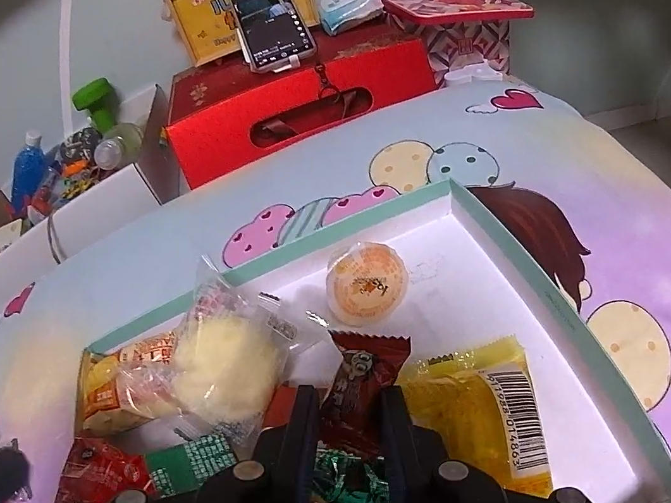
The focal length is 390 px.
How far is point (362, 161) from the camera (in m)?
0.318
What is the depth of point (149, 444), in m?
0.199
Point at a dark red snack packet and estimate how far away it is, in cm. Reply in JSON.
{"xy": [358, 386], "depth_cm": 11.8}
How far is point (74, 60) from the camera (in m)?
0.456
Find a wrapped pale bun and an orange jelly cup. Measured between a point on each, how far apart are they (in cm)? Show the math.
Wrapped pale bun: at (222, 374), depth ≈ 17.5 cm
Orange jelly cup: at (368, 282), depth ≈ 21.0 cm
Gap in the image plane ≈ 8.3 cm
Depth gap = 21.0 − 17.5 = 3.5 cm
Straight-line distance = √(gap in the image plane² + depth gap²) = √(8.3² + 3.5²) = 9.0 cm
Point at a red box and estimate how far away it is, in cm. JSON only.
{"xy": [298, 121], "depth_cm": 41.9}
